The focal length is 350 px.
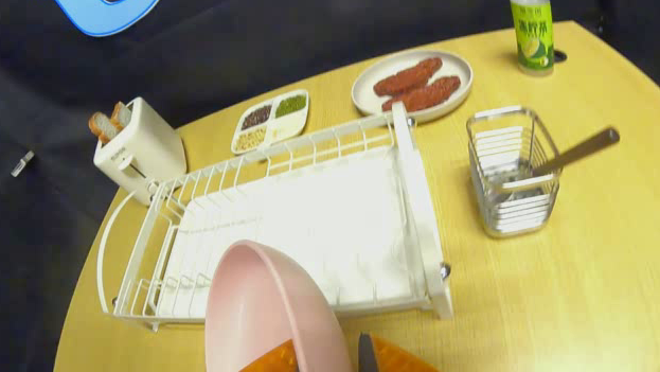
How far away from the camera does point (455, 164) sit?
0.391 meters

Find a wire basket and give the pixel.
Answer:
(514, 169)

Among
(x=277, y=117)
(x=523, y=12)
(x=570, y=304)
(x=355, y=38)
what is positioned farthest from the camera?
(x=355, y=38)

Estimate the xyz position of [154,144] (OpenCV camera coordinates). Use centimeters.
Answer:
(-30.9, -8.6, 55.3)

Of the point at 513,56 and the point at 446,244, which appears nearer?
the point at 446,244

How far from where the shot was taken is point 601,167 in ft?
0.994

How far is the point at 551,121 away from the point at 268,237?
16.53 inches

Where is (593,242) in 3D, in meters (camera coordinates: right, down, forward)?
(0.244, 0.057, 0.249)

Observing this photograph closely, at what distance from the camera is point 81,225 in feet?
2.868

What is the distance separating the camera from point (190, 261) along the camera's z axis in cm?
45.6

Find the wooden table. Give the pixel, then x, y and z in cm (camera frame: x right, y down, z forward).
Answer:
(608,270), at (24.6, 8.3, 22.4)

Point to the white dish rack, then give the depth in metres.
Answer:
[289, 228], 0.424 metres

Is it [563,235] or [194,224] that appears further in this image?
[194,224]

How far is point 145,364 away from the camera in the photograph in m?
0.363

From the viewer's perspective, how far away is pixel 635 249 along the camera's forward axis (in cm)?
22.1

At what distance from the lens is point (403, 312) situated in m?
0.291

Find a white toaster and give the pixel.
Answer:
[138, 147]

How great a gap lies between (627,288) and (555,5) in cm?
81.6

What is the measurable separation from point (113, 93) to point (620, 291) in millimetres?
1025

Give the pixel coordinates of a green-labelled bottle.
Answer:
(531,21)

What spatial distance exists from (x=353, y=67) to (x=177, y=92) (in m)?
0.425

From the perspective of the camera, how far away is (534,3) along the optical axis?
35.5 centimetres

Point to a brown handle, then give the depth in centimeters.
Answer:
(577, 152), 21.0 centimeters
